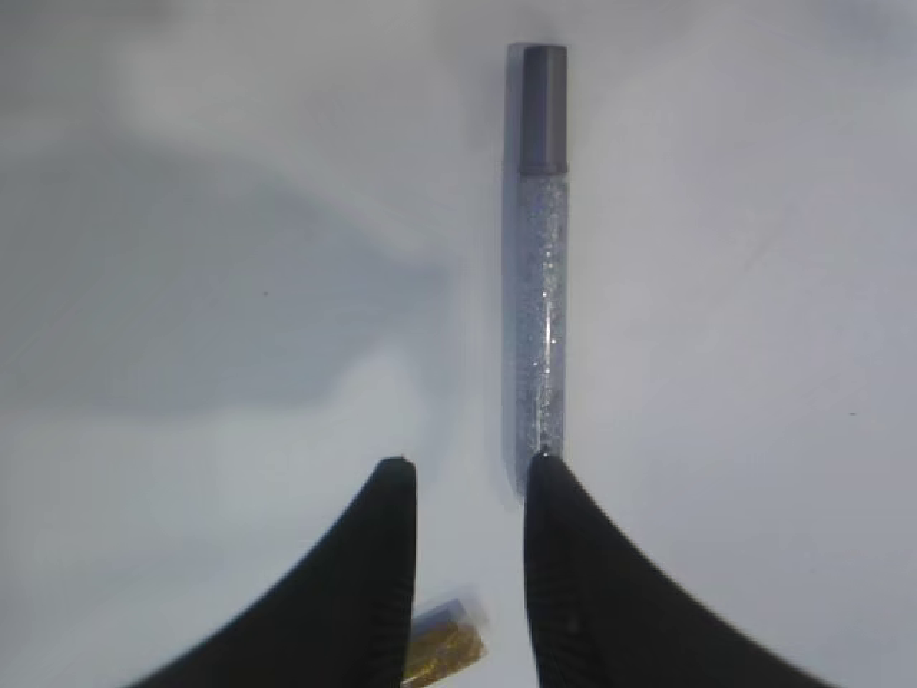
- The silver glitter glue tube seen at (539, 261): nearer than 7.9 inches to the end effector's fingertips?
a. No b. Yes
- b
